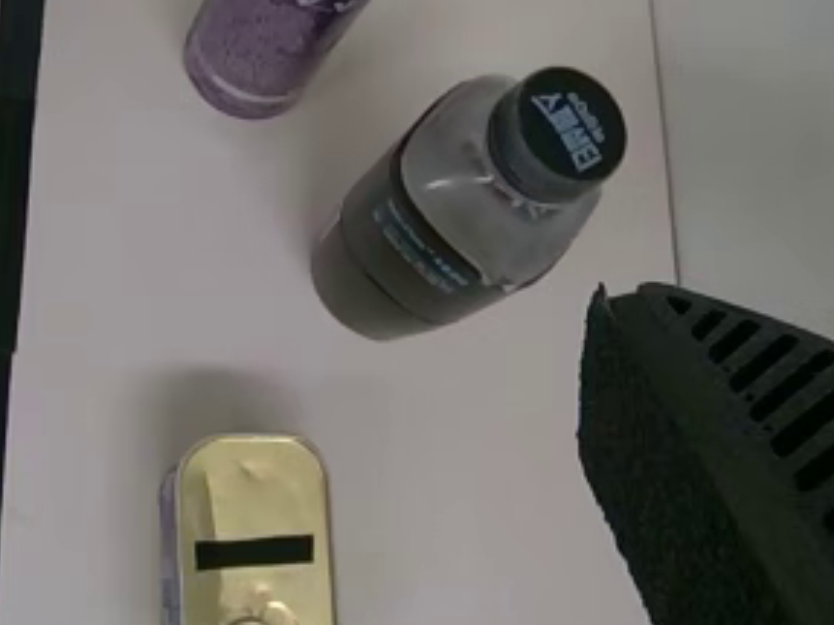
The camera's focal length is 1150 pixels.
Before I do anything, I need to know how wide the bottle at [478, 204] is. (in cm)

6.4 centimeters

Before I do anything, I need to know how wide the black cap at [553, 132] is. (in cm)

4.1 centimeters

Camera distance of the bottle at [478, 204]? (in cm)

36.7 centimeters

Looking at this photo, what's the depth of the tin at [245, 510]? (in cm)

40.4 centimeters

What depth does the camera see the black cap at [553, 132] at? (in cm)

34.4 centimeters

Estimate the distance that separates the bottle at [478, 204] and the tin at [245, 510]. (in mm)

135 millimeters

